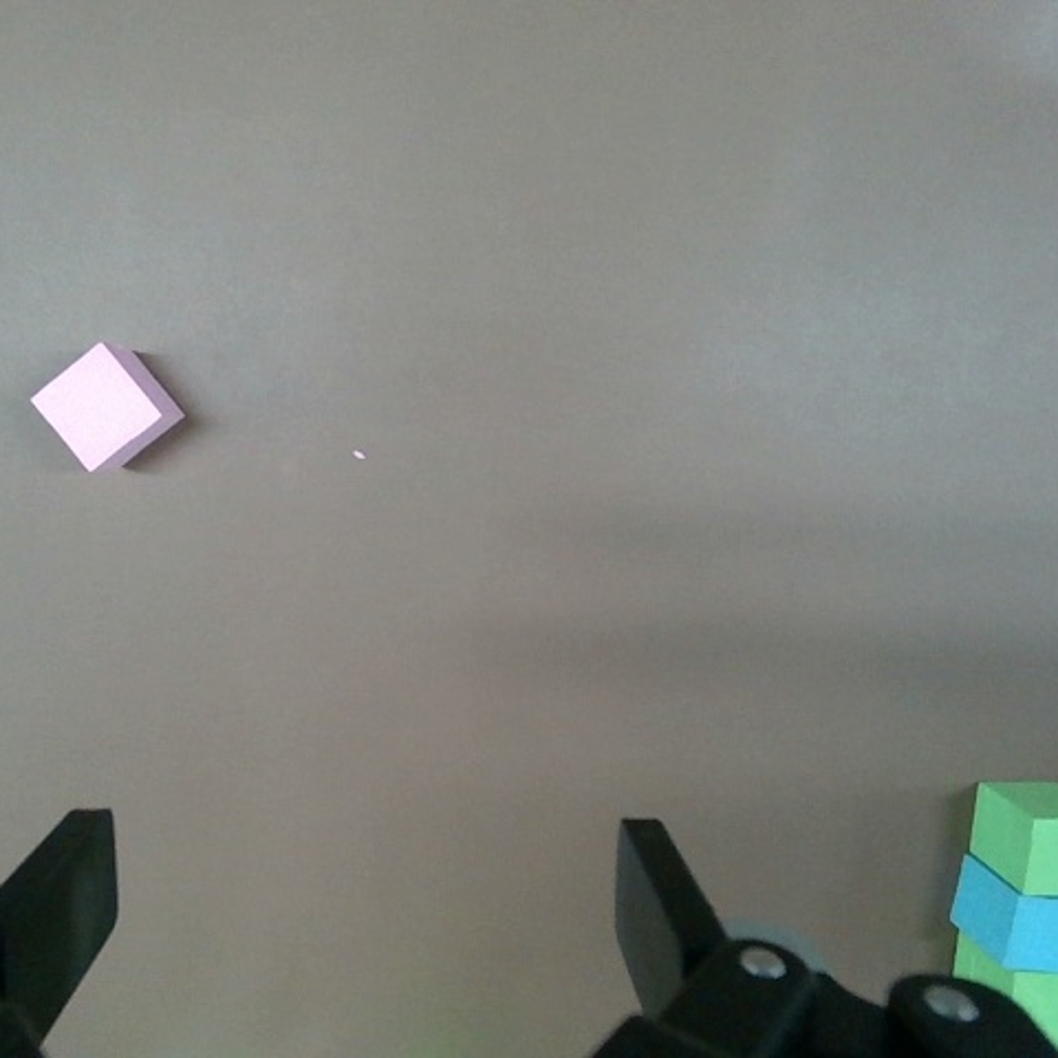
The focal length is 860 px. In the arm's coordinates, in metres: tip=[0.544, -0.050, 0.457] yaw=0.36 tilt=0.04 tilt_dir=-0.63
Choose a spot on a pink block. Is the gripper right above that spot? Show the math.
Pink block: pixel (102, 406)
Where the gripper would land: (395, 549)
Error right in the image ≈ -0.179 m
Error up in the image ≈ 0.105 m
Image right, in the arm's axes = (cos(yaw), sin(yaw)) = (cos(0.36), sin(0.36)) = (0.936, 0.352)
Image up, in the arm's axes = (-sin(yaw), cos(yaw)) = (-0.352, 0.936)
Move = error right × image right + error up × image up = -0.179 × (0.936, 0.352) + 0.105 × (-0.352, 0.936) = (-0.205, 0.035) m
Target = tip + move = (0.544, -0.050) + (-0.205, 0.035) = (0.339, -0.015) m
Length of the move = √((-0.205)² + 0.035²) = 0.208 m
Lined up (within 0.02 m)? 0.208 ≥ 0.02, so no
